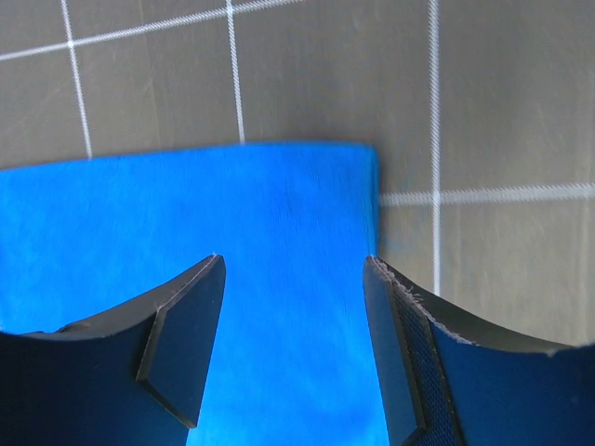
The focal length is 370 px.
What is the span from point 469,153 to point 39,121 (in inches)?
10.56

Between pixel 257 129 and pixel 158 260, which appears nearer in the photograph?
pixel 257 129

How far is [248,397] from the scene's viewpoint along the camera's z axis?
0.743 feet

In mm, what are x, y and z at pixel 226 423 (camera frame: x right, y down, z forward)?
(-47, 131, 236)

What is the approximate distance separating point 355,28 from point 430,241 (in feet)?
0.381

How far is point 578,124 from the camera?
0.166 meters

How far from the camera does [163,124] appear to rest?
0.719ft

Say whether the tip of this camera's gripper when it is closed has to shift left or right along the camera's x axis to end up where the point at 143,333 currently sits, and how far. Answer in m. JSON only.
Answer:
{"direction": "left", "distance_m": 0.029}

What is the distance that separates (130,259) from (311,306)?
123mm

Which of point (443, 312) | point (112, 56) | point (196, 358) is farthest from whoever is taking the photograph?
point (112, 56)

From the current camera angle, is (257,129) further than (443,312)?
Yes

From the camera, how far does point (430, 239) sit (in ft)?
0.632

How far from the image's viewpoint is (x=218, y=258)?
0.454ft

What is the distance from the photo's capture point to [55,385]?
52mm

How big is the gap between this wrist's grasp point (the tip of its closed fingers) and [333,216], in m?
0.059

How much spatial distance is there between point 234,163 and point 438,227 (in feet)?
0.385

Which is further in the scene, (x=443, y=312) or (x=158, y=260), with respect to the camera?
(x=158, y=260)

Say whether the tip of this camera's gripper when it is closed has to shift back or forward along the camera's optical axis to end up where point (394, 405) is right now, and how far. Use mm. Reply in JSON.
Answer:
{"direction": "back", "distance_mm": 46}

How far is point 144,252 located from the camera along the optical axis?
23.3 centimetres

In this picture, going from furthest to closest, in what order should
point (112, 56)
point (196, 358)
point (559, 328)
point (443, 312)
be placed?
point (112, 56) > point (559, 328) > point (196, 358) > point (443, 312)

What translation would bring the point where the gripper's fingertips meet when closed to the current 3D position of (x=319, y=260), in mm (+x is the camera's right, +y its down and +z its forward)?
(14, 4, 56)

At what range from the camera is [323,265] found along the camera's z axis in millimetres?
206

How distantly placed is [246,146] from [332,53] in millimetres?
67

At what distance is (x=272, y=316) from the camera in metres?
0.217

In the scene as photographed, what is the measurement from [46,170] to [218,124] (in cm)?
13.2

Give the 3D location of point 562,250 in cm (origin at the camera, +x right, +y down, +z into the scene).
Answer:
(13.0, 1.4, 17.8)

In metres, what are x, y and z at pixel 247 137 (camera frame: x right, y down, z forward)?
(-0.029, -0.048, 0.207)
